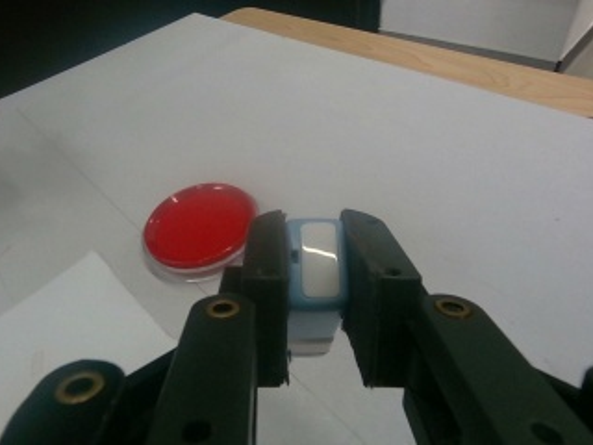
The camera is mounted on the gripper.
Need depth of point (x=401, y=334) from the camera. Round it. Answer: 3 inches.
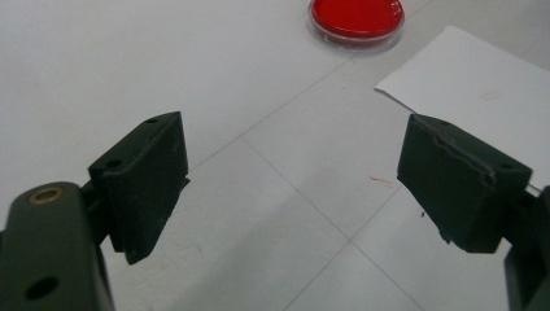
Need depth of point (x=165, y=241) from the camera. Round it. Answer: 6 inches.
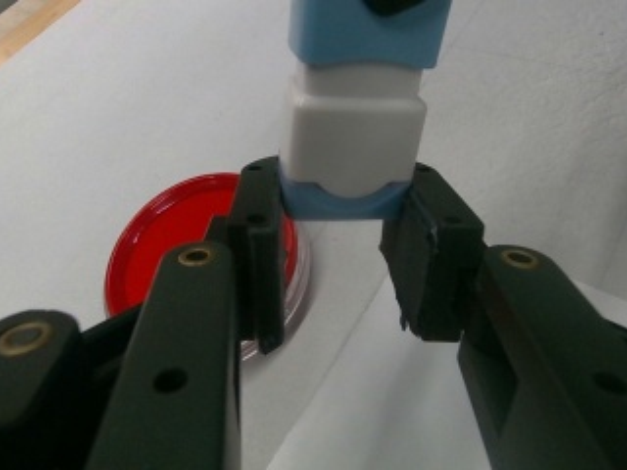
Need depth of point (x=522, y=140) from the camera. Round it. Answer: 7 inches.
